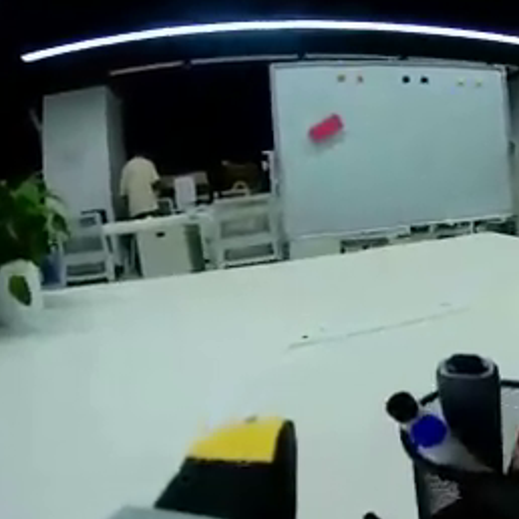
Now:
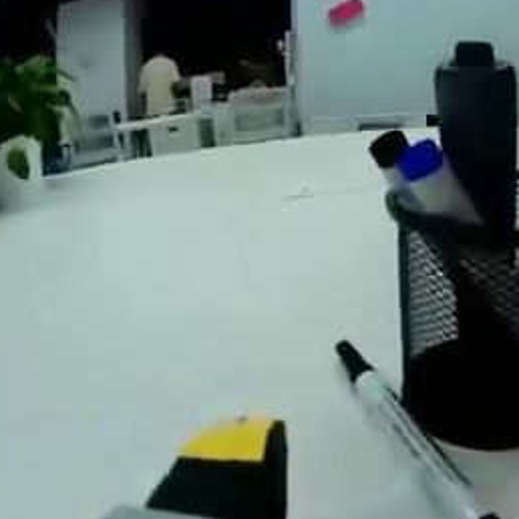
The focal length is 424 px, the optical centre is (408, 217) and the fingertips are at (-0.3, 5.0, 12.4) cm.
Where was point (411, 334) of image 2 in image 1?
[426, 500]
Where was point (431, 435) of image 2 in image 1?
out of view
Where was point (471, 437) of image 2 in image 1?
out of view
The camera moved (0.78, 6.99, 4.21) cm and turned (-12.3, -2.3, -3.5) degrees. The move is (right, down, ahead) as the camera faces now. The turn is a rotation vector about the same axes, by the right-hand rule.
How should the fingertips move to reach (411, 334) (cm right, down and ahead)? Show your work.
Same point in image 1: (426, 500)
Lens distortion: too large to triangulate
Depth ≈ 16.2 cm
Right of the camera = (x - centre x) · depth / focal length = (411 - 408) · 16.2 / 424 = 0.1 cm
Down from the camera = (y - centre y) · depth / focal length = (334 - 217) · 16.2 / 424 = 4.5 cm
Offset = (right, down, depth) - fingertips = (0.1, 4.5, 16.2) - (-0.3, 5.0, 12.4) = (0.4, -0.5, 3.8) cm
Would closing now pinch that exact spot? no
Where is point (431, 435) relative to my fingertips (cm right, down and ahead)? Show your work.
Same point in image 1: out of view, so can't triangulate
Depth ≈ 16.4 cm
Right of the camera ≈ 1.0 cm
Down from the camera ≈ 9.3 cm
Offset = (right, down, depth) - fingertips = (1.0, 9.3, 16.4) - (-0.3, 5.0, 12.4) = (1.3, 4.3, 4.0) cm
Would closing now pinch that exact spot? no
